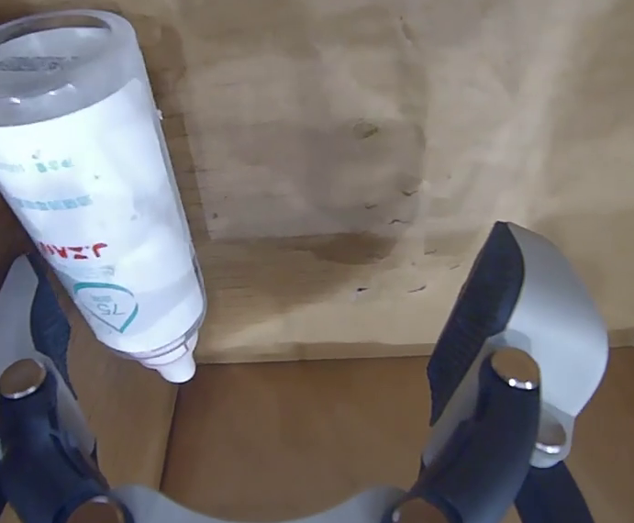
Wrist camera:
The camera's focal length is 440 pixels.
The white bottle @ 72,186 or point 228,166: which one is farther away from the camera?
(A) the white bottle @ 72,186
(B) point 228,166
(B) point 228,166
Estimate the camera's range to point 286,201.
(A) 152mm
(B) 103mm
(A) 152mm
Say which is more distant from the camera: point 437,318 or point 72,101.
(A) point 72,101
(B) point 437,318
(B) point 437,318
What's the depth to point 601,288?
(A) 139mm
(B) 195mm
(B) 195mm
How do point 335,119 and point 463,328 compare, which is closer to the camera?
(A) point 463,328
(B) point 335,119
(A) point 463,328
Can you estimate how far the white bottle @ 72,186 is from point 72,101?
(A) 39mm
(B) 74mm
(C) 20mm
(C) 20mm
